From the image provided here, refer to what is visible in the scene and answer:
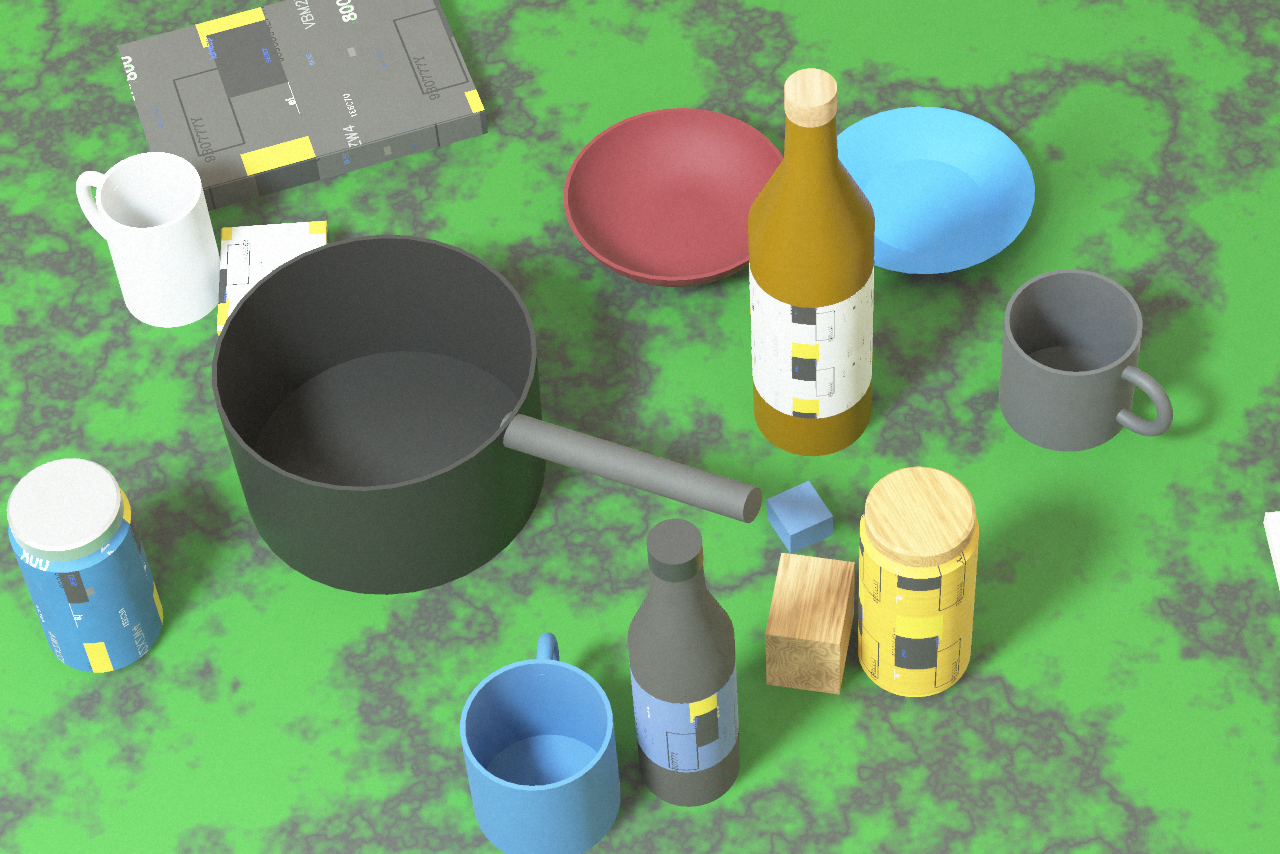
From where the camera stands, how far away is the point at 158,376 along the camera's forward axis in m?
2.00

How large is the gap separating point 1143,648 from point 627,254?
450 millimetres

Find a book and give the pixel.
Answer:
[302, 92]

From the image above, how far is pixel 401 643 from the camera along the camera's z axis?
185.9cm

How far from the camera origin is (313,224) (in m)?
2.03

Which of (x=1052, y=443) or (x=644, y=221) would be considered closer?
(x=1052, y=443)

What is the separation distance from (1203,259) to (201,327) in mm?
671

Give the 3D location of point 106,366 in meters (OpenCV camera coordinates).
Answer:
(-0.354, -0.040, 2.002)

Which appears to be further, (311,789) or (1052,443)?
(1052,443)

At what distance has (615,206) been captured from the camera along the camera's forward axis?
2056 millimetres

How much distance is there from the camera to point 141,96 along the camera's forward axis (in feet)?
6.95

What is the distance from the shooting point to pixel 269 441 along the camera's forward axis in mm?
1953

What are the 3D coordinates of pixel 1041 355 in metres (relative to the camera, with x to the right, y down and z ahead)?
(0.262, -0.047, 1.964)

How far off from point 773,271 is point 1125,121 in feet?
1.34

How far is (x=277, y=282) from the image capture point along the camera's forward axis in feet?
6.23

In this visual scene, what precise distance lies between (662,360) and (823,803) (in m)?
0.35

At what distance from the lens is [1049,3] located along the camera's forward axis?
2162 mm

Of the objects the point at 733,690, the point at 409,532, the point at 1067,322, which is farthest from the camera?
the point at 1067,322
